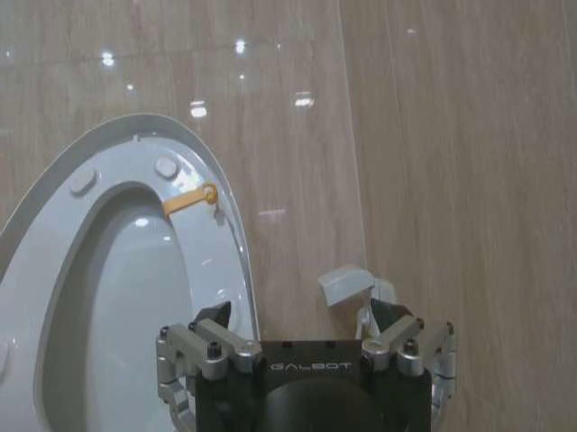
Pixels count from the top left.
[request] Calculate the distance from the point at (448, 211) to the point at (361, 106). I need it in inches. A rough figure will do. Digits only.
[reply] 15
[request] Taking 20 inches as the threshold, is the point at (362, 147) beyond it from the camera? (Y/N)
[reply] Y
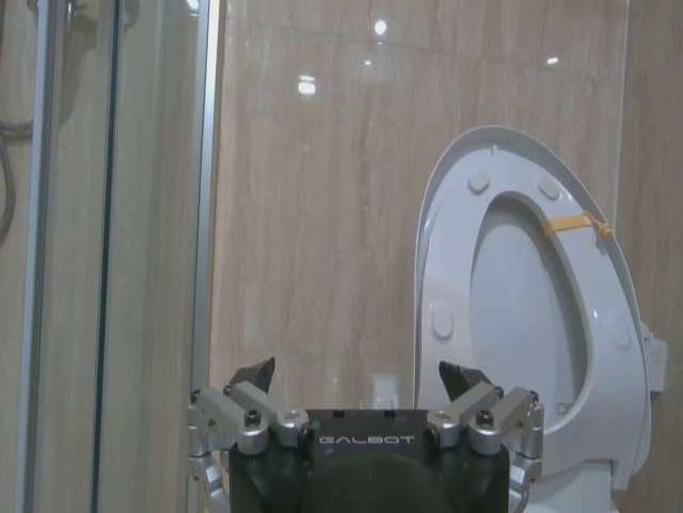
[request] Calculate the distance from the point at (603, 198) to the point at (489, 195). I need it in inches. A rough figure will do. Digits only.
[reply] 21
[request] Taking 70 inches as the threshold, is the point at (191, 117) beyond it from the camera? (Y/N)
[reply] N
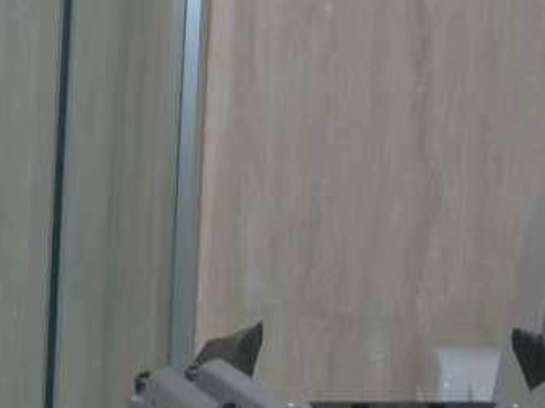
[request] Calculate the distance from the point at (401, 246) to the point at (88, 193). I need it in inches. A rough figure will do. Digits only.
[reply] 19
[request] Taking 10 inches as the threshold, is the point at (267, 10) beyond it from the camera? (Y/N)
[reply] Y
